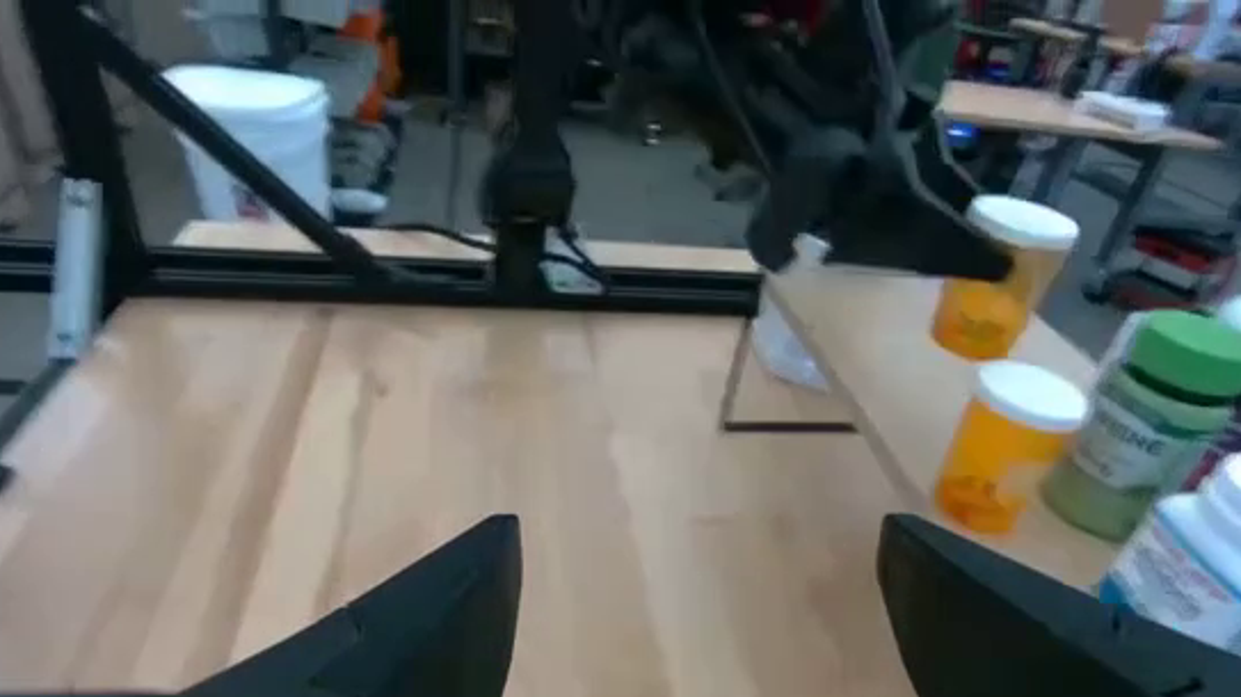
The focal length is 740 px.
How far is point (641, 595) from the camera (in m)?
0.465
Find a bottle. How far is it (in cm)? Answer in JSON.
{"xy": [1164, 396], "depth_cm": 29.8}
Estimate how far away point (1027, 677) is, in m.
0.073
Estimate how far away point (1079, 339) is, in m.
2.914
